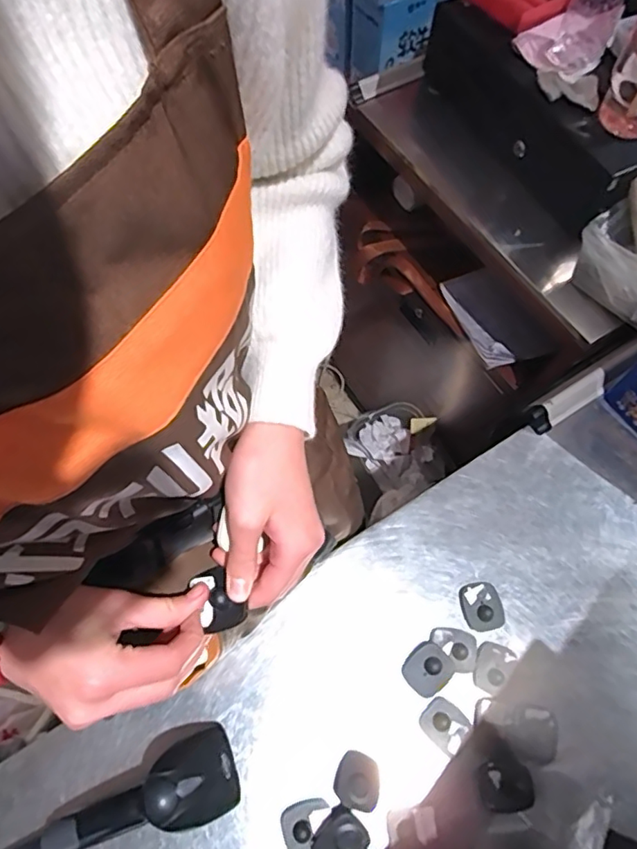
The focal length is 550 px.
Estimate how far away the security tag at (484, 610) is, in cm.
55.3
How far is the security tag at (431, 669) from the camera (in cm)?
52.6
